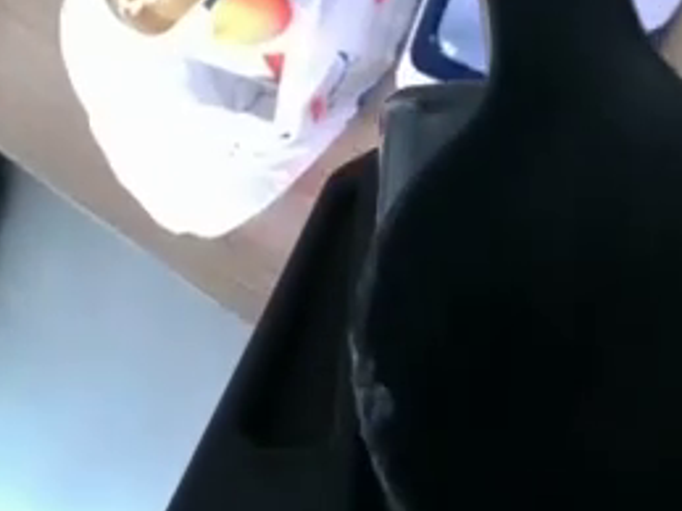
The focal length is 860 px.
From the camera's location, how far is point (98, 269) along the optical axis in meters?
1.751

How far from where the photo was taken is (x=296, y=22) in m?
0.429

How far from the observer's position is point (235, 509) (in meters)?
0.078

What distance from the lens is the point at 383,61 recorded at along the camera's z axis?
0.470 meters

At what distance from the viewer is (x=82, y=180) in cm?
62.8

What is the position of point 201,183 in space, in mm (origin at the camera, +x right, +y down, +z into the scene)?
(-74, -40, 480)

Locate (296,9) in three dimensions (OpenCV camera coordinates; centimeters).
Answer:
(-2.1, -12.3, 42.9)

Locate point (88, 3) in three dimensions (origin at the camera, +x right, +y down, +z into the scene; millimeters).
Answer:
(-144, -145, 511)

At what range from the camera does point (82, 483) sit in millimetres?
1676

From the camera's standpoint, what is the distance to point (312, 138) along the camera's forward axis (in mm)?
475

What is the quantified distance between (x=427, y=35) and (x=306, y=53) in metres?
0.070

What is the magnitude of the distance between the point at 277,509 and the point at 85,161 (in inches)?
23.00

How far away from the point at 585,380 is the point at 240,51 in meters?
0.402

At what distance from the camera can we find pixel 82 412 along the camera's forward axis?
1711 millimetres

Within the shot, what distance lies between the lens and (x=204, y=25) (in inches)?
16.20

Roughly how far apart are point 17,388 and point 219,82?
1.538 m

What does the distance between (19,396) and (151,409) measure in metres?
0.383

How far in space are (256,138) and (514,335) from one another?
412mm
